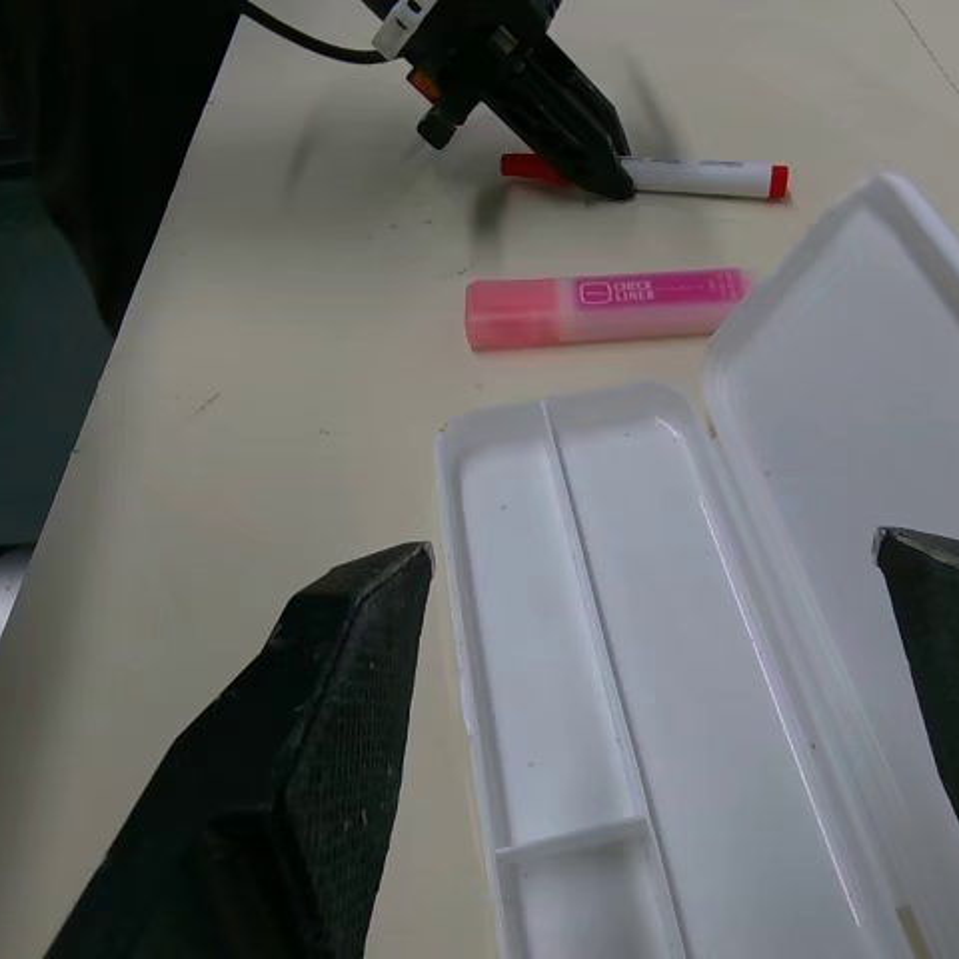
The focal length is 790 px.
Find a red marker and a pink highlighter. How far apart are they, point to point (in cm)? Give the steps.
Red marker: at (708, 178), depth: about 34.5 cm
Pink highlighter: at (514, 314), depth: about 29.0 cm
Difference across the image: about 10.7 cm
Depth difference = 34.5 - 29.0 = 5.5 cm
Distance = sqrt(difference across the image^2 + depth difference^2) = sqrt(10.7^2 + 5.5^2) = 12.0 cm
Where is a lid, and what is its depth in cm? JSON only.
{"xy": [882, 394], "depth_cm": 20.2}
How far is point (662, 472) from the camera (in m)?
0.261
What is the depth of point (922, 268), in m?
0.192
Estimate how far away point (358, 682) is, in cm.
7.5
